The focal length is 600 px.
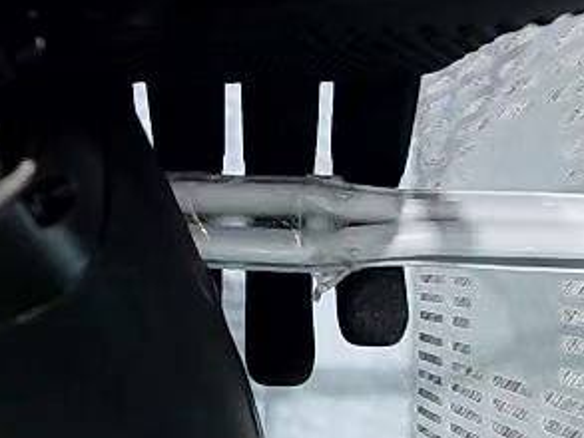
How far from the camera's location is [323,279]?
0.355ft

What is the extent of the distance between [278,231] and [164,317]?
0.137 ft

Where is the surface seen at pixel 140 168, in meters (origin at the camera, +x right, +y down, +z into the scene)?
(-0.016, -0.005, 0.061)

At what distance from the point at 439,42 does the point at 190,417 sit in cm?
5.4

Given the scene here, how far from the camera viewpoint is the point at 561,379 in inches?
11.81

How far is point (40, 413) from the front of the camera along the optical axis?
6.0 centimetres

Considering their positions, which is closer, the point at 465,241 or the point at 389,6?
the point at 389,6

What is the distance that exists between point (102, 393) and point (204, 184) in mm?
46

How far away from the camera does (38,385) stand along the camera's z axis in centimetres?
5.8

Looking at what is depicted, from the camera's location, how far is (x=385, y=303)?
136 millimetres

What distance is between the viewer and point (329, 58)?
75 millimetres

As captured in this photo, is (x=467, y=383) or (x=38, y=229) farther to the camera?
(x=467, y=383)

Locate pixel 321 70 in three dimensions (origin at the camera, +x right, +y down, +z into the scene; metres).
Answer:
(0.004, -0.020, 0.083)

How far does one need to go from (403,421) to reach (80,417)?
41.5 cm

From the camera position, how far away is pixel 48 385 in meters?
0.058

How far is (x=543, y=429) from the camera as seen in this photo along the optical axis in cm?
30.7

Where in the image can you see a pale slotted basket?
(519, 429)

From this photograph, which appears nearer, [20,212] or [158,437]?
[20,212]
